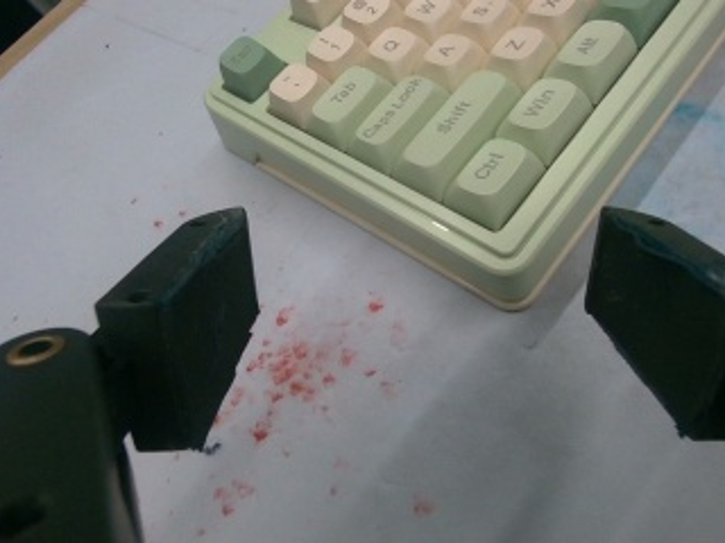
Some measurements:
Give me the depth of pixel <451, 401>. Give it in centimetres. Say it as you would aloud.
thirteen centimetres
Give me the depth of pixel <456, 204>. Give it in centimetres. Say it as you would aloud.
thirteen centimetres
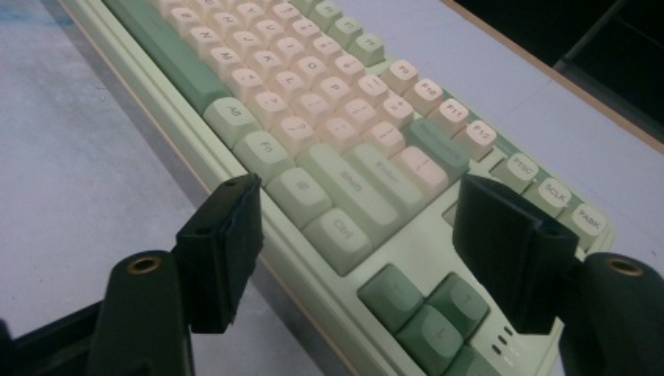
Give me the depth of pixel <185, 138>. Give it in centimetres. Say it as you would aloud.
fifteen centimetres
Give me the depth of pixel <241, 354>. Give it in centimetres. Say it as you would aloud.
twelve centimetres
